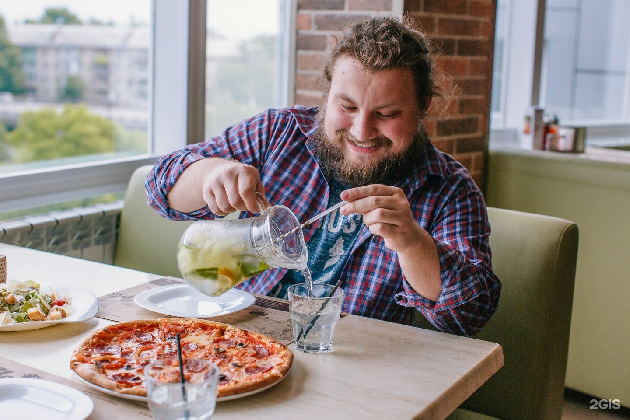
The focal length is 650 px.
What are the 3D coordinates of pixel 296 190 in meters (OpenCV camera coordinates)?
(-0.05, -0.05, 1.69)

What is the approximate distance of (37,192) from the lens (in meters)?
2.13

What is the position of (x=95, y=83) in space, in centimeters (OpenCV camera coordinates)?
(-81, -46, 237)

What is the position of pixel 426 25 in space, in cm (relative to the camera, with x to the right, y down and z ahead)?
(42, -69, 243)

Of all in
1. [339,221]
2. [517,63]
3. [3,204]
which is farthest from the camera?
[517,63]

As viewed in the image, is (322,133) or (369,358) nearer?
(369,358)

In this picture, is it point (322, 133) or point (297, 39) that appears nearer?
point (322, 133)

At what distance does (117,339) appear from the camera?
108 cm

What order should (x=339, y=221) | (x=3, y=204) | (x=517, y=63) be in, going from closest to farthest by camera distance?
(x=339, y=221) < (x=3, y=204) < (x=517, y=63)

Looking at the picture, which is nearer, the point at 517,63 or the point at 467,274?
the point at 467,274

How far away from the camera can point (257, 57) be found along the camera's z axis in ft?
8.99

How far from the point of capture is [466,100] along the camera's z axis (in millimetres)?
2736

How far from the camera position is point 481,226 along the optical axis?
1.50 metres

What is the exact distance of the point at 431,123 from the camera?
2525 mm

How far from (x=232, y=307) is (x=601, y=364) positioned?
1729 millimetres

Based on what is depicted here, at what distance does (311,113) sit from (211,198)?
56 cm

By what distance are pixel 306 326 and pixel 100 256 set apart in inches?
52.2

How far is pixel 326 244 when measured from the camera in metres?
1.61

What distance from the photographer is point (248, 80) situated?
2.75 meters

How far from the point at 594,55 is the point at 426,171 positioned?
3401 millimetres

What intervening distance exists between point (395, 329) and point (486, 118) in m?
1.90

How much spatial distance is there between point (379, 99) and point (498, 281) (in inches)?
19.3

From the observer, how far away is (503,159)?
9.40ft
